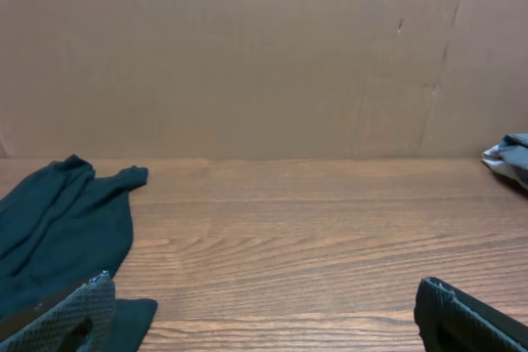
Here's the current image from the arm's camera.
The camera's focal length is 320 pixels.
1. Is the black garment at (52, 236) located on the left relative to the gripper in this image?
Yep.
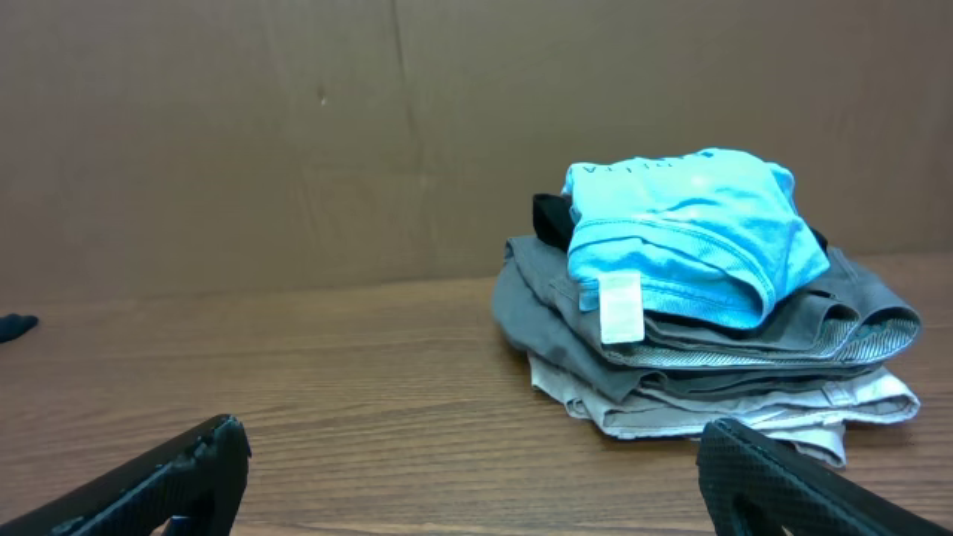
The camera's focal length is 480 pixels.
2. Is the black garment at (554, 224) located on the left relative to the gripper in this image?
Nope.
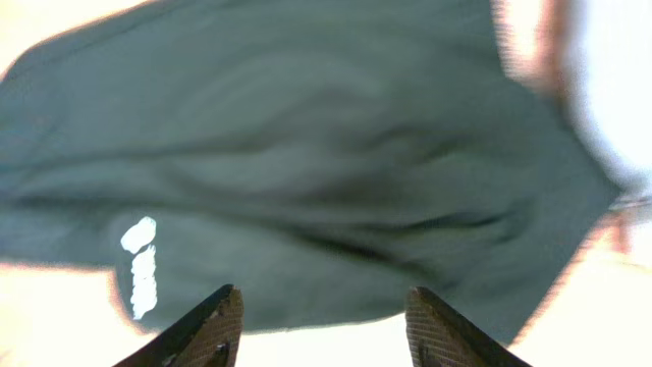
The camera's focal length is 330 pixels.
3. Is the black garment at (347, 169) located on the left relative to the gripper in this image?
Nope.
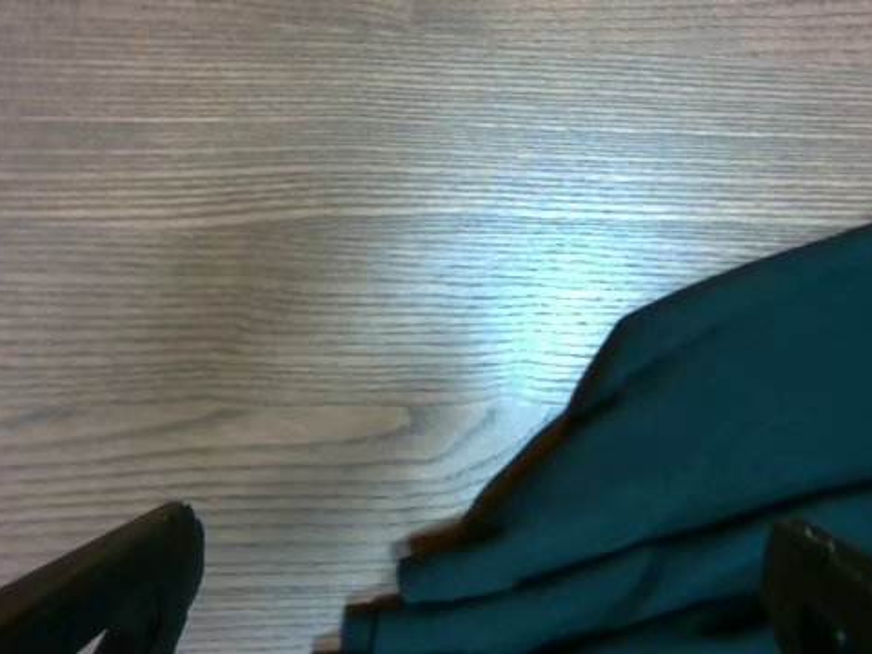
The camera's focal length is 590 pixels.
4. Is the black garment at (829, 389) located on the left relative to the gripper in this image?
Nope.
